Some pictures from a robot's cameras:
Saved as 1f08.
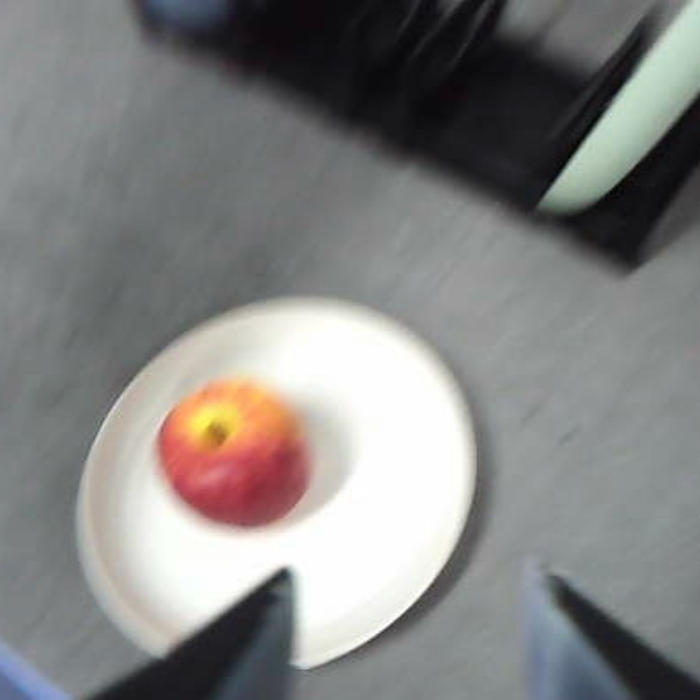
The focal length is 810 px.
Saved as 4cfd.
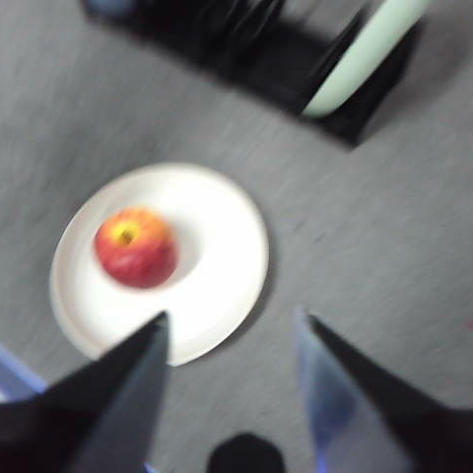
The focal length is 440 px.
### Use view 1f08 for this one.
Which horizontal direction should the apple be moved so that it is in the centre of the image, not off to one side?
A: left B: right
B

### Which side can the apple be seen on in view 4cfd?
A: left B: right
A

